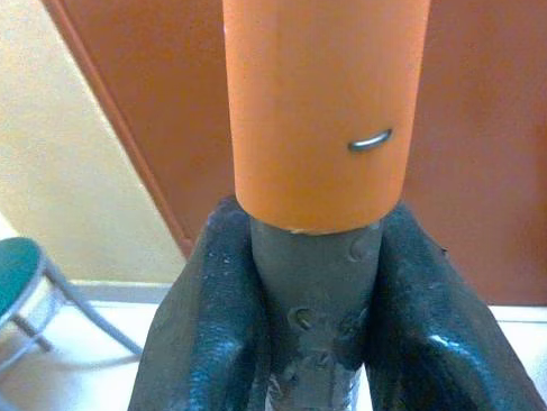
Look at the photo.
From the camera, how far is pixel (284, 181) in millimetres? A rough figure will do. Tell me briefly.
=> Pixel (284, 181) sits about 58 millimetres away.
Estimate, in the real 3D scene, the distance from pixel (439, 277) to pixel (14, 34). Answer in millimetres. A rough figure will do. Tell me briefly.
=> approx 1005 millimetres
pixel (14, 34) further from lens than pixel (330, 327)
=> Yes.
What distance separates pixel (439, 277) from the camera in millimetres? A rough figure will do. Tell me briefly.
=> Roughly 65 millimetres.
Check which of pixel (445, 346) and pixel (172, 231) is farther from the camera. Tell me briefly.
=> Pixel (172, 231), I'd say.
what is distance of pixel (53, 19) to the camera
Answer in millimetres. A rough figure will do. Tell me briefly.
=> Close to 801 millimetres.
